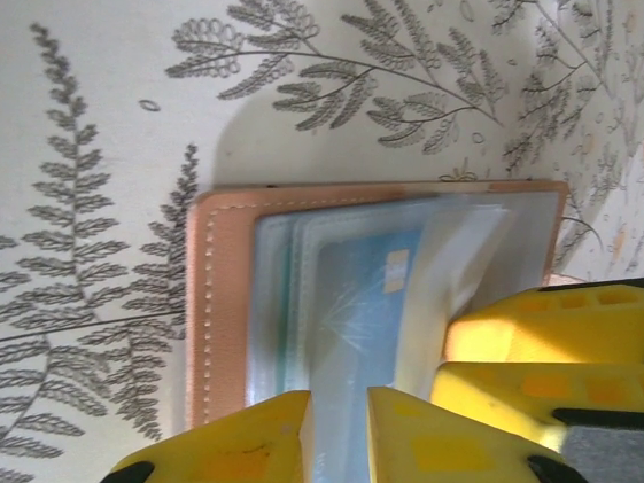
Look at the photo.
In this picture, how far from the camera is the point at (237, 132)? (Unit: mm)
Around 89 mm.
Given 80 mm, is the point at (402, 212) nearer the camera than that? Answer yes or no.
No.
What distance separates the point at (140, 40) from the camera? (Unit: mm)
Around 74 mm.
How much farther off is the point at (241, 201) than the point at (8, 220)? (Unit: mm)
Around 23 mm.
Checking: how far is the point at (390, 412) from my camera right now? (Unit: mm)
Around 78 mm.
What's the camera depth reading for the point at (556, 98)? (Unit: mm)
Around 167 mm.
